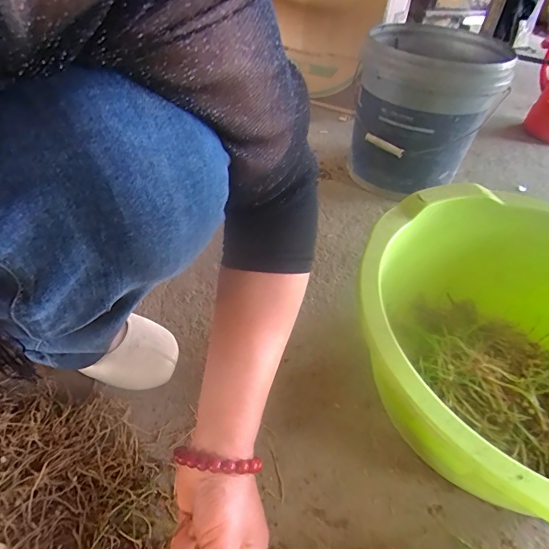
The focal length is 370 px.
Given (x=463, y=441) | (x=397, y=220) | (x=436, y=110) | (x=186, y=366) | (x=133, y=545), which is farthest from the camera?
(x=436, y=110)

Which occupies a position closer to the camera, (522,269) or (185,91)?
(185,91)

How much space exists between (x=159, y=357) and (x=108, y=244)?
0.319 metres

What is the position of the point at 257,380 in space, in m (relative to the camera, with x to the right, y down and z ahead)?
(-0.013, 0.082, 0.286)

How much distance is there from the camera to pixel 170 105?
160 millimetres

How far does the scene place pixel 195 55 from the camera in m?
0.150

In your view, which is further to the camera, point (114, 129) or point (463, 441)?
point (463, 441)

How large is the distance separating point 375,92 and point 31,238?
0.678 meters

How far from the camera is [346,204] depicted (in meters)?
0.769

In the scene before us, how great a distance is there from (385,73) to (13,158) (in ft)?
2.111

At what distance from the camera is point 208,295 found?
567 millimetres

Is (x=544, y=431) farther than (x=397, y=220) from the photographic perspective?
No

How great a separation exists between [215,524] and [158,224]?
0.693 ft

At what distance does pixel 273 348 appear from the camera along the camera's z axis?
29.5 centimetres

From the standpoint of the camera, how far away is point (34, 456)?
36.1 centimetres

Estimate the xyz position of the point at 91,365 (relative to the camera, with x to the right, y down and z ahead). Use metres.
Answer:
(-0.213, 0.106, 0.432)

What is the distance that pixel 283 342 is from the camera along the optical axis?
0.305 metres

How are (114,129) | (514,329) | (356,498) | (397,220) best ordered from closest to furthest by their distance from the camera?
(114,129), (356,498), (397,220), (514,329)

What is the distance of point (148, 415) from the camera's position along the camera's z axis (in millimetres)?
434

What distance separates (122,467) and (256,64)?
0.385 metres

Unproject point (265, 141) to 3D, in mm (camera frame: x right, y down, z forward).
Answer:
(-5, -74, 206)

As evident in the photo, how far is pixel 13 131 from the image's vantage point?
0.142 m

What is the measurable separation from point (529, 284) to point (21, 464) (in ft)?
2.092
